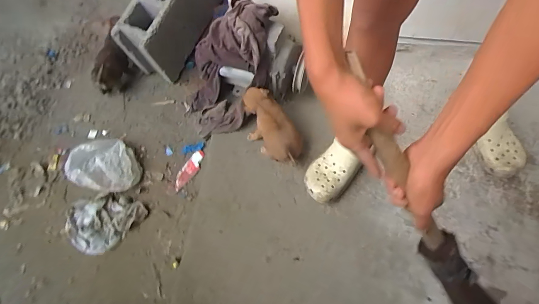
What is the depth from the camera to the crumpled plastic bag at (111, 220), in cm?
81.7
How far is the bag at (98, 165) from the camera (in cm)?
85.1
